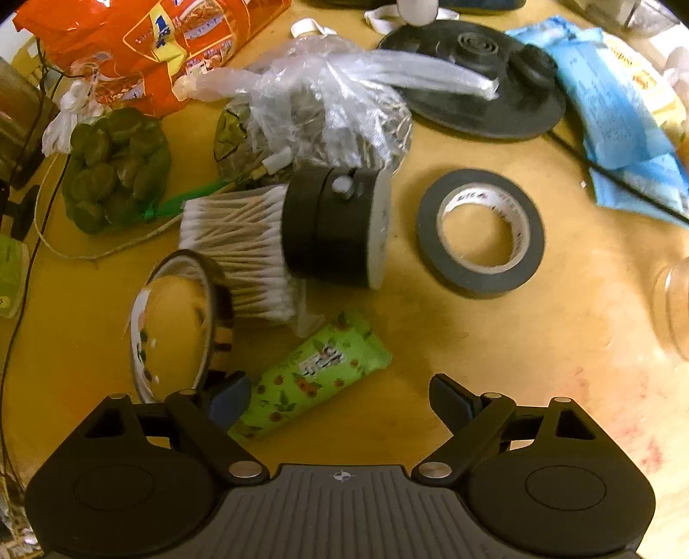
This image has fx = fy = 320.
[request] Pixel (600, 373) or pixel (157, 155): which one is farther away from the camera?
[reply] Pixel (157, 155).
[request] Pixel (276, 292) or pixel (201, 72): which one is farther away from the camera?
[reply] Pixel (201, 72).
[request] What's the z-distance of pixel (601, 361) from the camera?
[reply] 0.145 m.
[request] Less than 0.1 m from the camera: is that where pixel (270, 320) is? (Y/N)
[reply] N.
